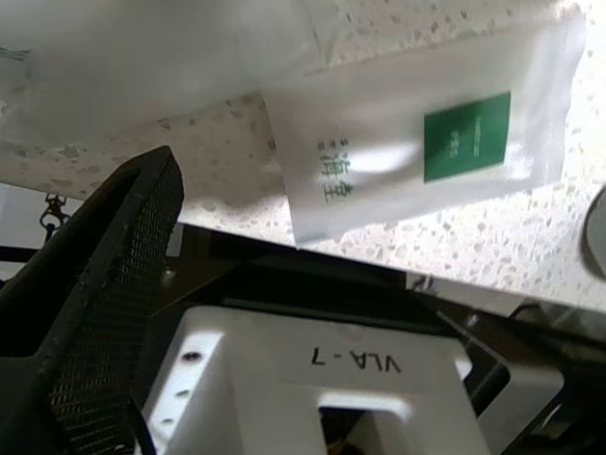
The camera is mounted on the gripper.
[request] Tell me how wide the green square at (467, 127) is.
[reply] 0.028 meters
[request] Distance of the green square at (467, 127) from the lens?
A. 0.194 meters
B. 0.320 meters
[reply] A
